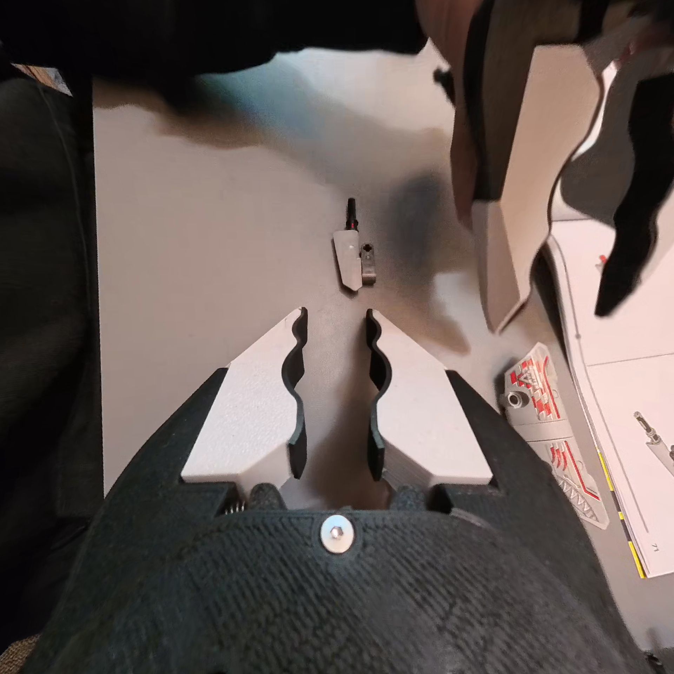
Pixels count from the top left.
[INFO] the point at 321,132 camera distance: 0.19 m.
[INFO] deeper of the point at 405,388 and the point at 309,446: The point at 309,446.
[INFO] measured distance the point at 309,446 to the point at 611,165: 0.18 m.
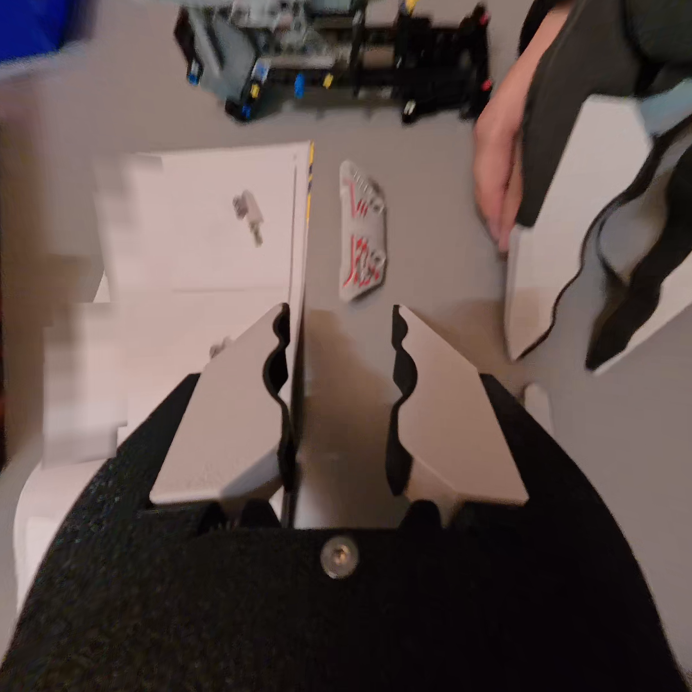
[INFO] the point at 417,236 camera distance: 0.18 m.
[INFO] deeper of the point at 74,182 and the point at 357,318: The point at 74,182.
[INFO] measured distance the point at 357,318 to the point at 319,151: 0.11 m.
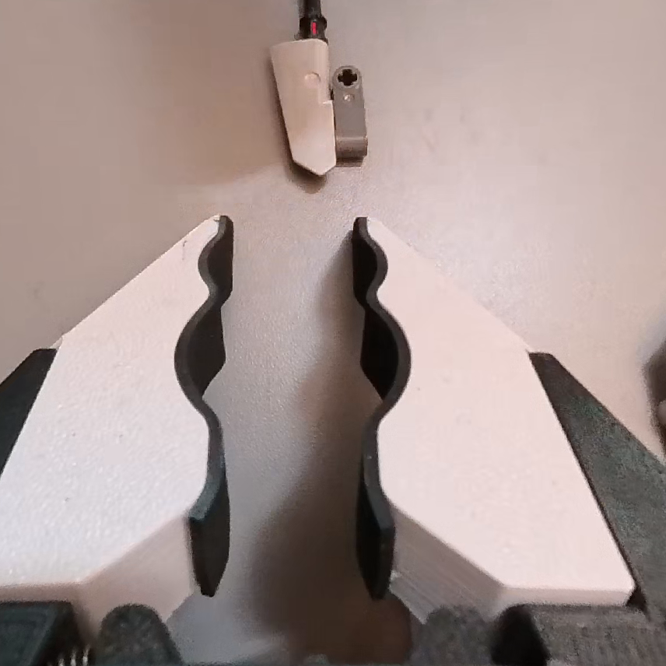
[INFO] the point at 495,222 camera distance: 0.16 m.
[INFO] deeper of the point at 11,401 and the point at 264,98: The point at 264,98.
[INFO] measured distance the point at 264,98 to the point at 162,146: 0.03 m.
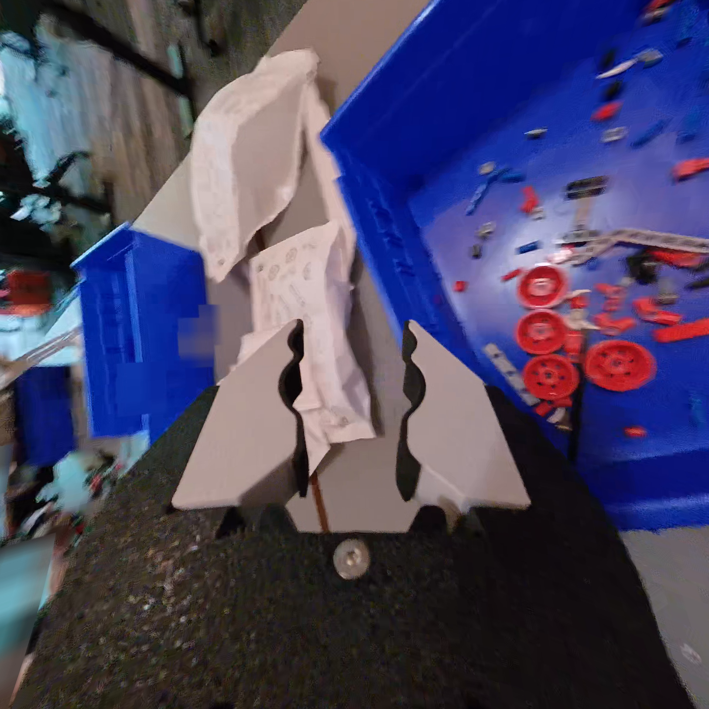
[INFO] the point at 599,263 camera distance: 0.20 m.
[INFO] deeper of the point at 82,23 and the point at 275,281: The point at 82,23.
[INFO] measured distance the point at 319,362 to the point at 275,281: 0.11 m.
